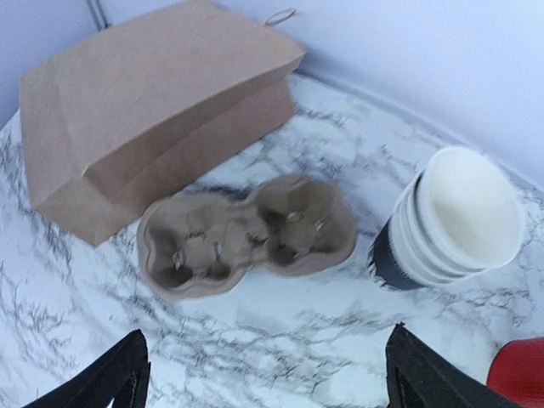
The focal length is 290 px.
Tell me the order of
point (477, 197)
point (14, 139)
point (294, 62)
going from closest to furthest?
point (477, 197)
point (294, 62)
point (14, 139)

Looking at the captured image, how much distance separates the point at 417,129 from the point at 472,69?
0.415 feet

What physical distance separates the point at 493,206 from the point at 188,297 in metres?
0.267

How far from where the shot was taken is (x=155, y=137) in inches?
10.00

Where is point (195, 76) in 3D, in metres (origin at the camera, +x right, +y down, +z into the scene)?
(-0.069, -0.124, 0.268)

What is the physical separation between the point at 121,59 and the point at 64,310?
30.7 cm

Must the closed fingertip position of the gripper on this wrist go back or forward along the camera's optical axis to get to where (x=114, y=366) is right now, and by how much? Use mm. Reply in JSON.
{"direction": "back", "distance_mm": 25}

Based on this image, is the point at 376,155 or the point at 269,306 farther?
the point at 376,155

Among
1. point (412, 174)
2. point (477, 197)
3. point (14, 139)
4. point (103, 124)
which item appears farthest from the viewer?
point (14, 139)

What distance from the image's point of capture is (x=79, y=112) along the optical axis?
25.4 centimetres

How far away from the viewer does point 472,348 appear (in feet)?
0.839

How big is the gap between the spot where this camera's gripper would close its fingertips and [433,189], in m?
0.159

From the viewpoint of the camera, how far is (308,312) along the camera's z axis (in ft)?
0.930

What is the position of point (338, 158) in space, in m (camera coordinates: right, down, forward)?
(0.094, -0.055, 0.365)

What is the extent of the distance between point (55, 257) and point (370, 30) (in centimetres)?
51.2

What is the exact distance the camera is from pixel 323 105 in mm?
406

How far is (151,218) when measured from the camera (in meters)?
0.282

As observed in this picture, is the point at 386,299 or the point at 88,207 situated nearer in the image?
the point at 88,207

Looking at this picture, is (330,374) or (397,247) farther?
(330,374)

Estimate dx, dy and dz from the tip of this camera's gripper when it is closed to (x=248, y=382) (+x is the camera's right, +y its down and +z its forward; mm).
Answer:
(-17, 126, 158)

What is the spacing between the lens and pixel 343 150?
371 mm

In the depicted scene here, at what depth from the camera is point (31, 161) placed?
0.739 feet

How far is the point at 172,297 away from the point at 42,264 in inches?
8.26

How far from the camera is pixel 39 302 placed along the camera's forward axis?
0.904 feet

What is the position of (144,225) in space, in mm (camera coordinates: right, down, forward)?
(-121, 24, 275)

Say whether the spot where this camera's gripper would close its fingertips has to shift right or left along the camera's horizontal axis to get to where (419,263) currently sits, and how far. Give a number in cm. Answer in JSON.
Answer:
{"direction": "right", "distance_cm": 11.1}

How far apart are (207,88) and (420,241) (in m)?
0.220
